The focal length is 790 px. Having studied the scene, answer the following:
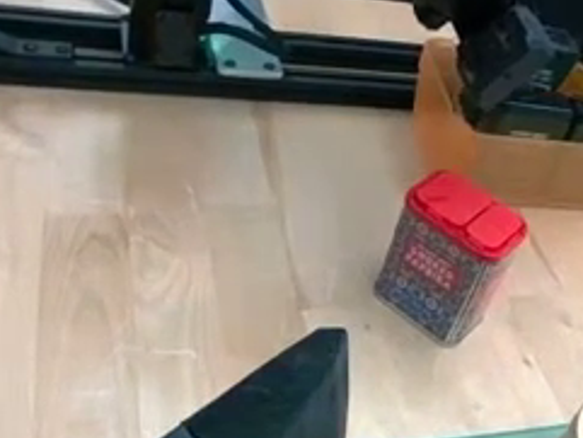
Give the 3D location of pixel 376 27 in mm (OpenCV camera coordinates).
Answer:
(81, -178, 729)

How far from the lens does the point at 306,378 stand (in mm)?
88

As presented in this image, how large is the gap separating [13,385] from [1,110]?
0.728ft

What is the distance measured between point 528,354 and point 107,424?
245 millimetres

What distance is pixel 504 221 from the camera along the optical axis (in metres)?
0.431

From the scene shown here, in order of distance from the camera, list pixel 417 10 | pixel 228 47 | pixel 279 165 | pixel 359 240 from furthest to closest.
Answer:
pixel 228 47
pixel 279 165
pixel 359 240
pixel 417 10

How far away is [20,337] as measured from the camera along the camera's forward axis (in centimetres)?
42.5

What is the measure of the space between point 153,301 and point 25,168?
132mm

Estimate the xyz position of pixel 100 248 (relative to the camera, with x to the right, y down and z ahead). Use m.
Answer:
(-0.108, 0.017, 0.479)

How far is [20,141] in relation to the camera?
0.536 metres

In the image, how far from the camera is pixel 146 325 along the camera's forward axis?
0.443 m

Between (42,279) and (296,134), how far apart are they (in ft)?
0.715

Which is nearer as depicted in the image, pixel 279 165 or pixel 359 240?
pixel 359 240

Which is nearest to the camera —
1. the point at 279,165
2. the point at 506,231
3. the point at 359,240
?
the point at 506,231

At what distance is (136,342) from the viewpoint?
0.433 m

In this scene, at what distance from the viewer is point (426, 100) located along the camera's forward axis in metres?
0.583

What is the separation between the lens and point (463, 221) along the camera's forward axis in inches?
16.73

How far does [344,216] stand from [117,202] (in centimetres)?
14.5

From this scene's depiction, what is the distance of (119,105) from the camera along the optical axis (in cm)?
58.0

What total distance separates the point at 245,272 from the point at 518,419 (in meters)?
0.183

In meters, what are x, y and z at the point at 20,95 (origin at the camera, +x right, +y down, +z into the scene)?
(-0.180, -0.084, 0.570)

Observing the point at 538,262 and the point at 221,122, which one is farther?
the point at 221,122
